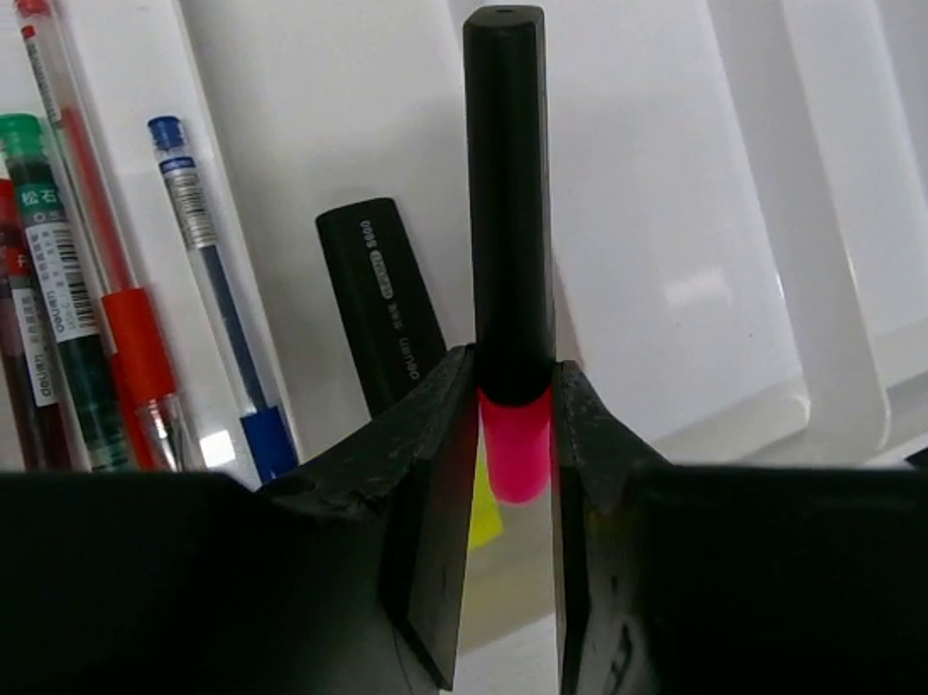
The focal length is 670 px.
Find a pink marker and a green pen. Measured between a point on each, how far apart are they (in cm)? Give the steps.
Pink marker: pixel (501, 36), depth ≈ 10.6 cm
Green pen: pixel (70, 310), depth ≈ 16.6 cm
Difference across the image ≈ 12.1 cm
Depth difference = 16.6 - 10.6 = 6.0 cm
Total distance = √(difference across the image² + depth difference²) = √(12.1² + 6.0²) = 13.5 cm
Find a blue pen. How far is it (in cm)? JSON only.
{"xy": [261, 416], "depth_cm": 18.2}
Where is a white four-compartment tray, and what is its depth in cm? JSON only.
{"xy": [802, 271], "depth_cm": 25.1}
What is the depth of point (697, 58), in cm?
25.0
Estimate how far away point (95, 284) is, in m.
0.17
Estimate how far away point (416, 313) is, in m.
0.20
